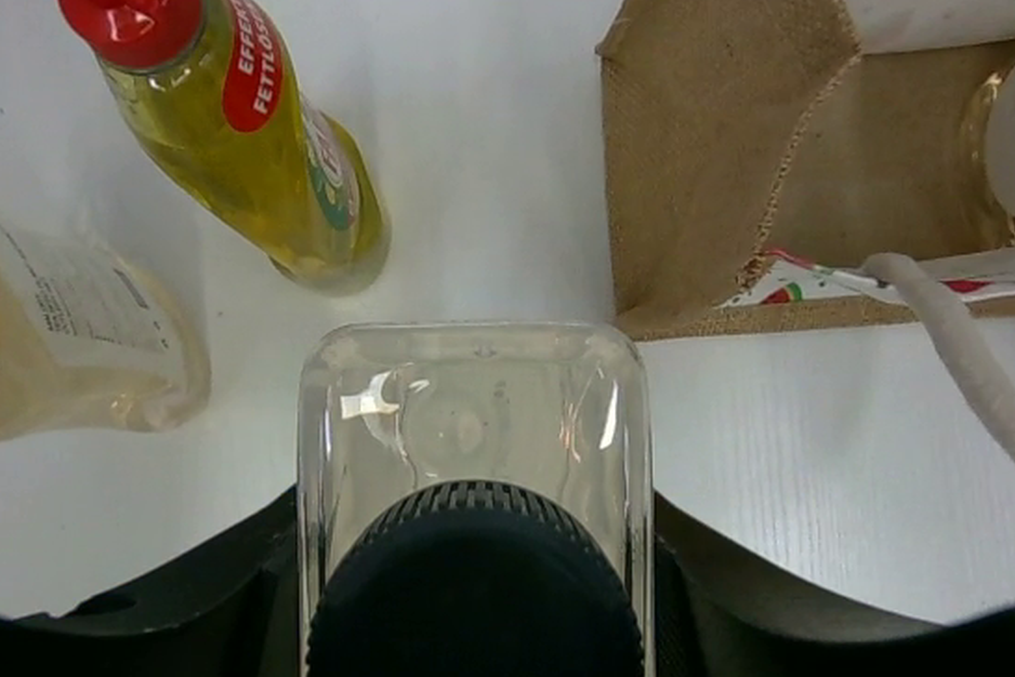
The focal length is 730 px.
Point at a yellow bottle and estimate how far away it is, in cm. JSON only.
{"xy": [192, 58], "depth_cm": 17.7}
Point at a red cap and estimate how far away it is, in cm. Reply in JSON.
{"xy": [131, 0], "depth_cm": 15.9}
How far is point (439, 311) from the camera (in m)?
0.348
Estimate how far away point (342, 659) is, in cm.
7.8
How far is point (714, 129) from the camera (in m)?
0.249
